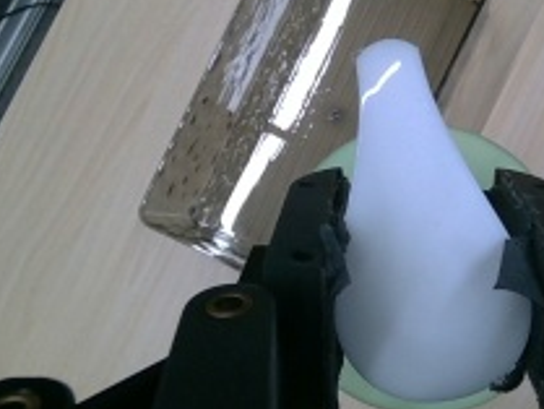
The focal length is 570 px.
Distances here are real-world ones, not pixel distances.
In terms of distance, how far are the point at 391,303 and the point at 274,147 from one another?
376 mm

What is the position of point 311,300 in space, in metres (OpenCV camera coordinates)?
(0.006, 0.013, 0.078)

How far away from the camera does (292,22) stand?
46.1 centimetres

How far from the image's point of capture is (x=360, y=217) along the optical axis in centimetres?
10.4

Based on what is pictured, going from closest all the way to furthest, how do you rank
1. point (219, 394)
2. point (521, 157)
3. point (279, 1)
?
point (219, 394), point (521, 157), point (279, 1)

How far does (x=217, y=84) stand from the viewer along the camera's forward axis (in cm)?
41.8

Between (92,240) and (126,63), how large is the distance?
0.500 ft

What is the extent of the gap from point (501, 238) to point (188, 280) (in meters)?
0.404

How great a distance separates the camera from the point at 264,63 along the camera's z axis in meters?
0.466

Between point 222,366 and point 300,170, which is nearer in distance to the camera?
point 222,366

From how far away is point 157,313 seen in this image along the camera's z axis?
1.583ft

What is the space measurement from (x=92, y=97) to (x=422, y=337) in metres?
0.473

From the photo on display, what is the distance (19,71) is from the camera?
1286 millimetres

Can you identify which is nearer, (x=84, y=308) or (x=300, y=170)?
(x=300, y=170)

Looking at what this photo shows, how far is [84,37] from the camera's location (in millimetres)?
521

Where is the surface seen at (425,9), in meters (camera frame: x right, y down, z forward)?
(0.122, -0.155, 0.431)

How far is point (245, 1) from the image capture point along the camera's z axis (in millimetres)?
398

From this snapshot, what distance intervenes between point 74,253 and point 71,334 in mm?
66

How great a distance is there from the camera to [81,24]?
1.714 feet

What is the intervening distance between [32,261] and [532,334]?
49.7 centimetres

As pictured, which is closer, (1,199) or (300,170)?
(300,170)

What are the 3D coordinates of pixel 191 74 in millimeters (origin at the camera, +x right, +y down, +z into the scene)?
(-65, -109, 489)

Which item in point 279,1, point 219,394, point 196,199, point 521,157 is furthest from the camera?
point 196,199
